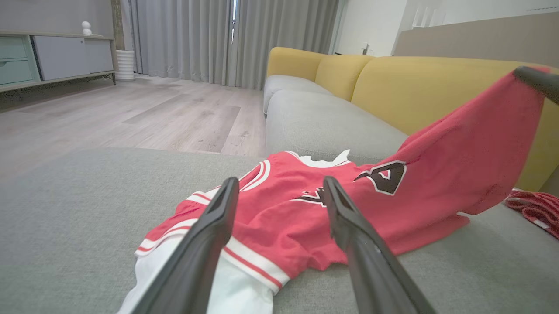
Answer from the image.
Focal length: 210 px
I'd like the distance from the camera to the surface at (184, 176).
31.7 centimeters.
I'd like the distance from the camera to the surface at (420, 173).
24.6 centimeters.
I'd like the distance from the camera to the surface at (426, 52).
131.3 centimeters.
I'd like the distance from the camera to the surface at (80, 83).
220.6 centimeters.
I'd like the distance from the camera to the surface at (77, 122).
132.0 centimeters.
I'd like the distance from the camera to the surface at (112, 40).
215.8 centimeters.
